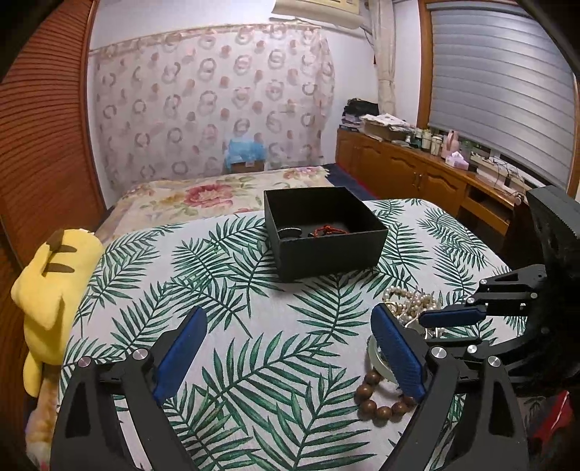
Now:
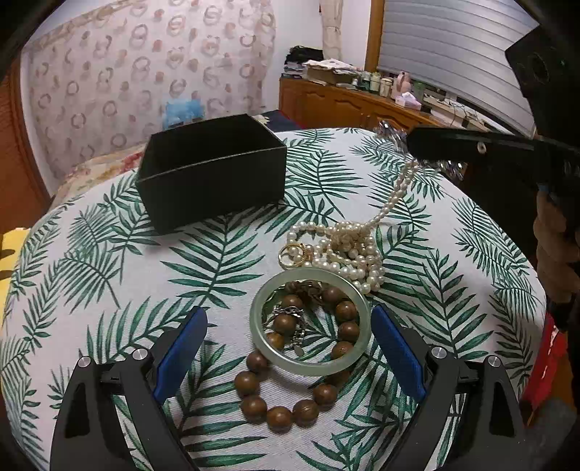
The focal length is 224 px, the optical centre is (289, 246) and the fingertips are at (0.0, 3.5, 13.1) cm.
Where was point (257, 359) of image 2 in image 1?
[373, 376]
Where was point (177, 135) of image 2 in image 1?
[287, 197]
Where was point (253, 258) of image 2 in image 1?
[361, 310]
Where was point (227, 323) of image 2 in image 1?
[346, 353]
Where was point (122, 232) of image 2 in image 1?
[241, 273]
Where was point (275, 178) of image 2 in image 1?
[375, 252]
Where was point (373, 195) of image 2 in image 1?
[437, 266]
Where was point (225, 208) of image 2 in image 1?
[335, 269]
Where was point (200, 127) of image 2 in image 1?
[307, 194]
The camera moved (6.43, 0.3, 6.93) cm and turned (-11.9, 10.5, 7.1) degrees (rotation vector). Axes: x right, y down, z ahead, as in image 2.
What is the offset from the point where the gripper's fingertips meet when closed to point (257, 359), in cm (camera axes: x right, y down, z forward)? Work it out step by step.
In image 1: (373, 376)
Lens distortion: too large to triangulate
Estimated depth ≈ 10.7 cm
Right of the camera ≈ -1.7 cm
Down from the camera ≈ 6.0 cm
From the fingertips = (right, down, depth) − fingertips = (-1.7, 6.0, 10.7) − (0.0, 3.5, 13.1) = (-1.7, 2.5, -2.4) cm
Would closing now pinch that exact spot? no
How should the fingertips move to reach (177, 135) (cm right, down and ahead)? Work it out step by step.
In image 1: (287, 197)
Lens distortion: too large to triangulate
Estimated depth ≈ 22.2 cm
Right of the camera ≈ -13.7 cm
Down from the camera ≈ -13.6 cm
From the fingertips = (right, down, depth) − fingertips = (-13.7, -13.6, 22.2) − (0.0, 3.5, 13.1) = (-13.7, -17.1, 9.1) cm
Would closing now pinch that exact spot? no
